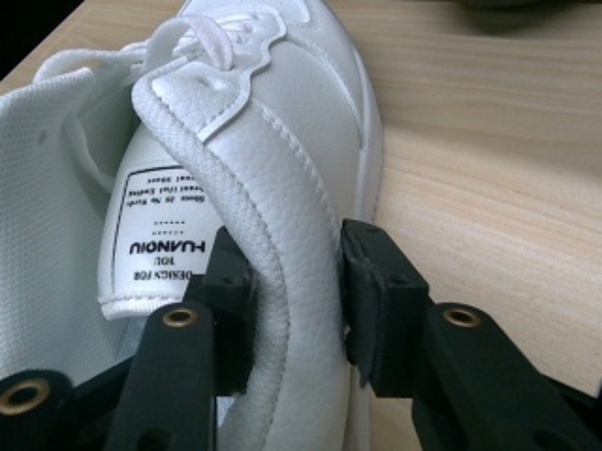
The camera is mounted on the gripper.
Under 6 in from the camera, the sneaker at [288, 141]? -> Yes
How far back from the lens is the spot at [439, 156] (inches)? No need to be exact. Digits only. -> 7
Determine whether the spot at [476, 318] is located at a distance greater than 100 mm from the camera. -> No
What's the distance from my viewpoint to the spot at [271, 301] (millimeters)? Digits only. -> 82
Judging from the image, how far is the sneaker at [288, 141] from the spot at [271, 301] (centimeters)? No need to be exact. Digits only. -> 4
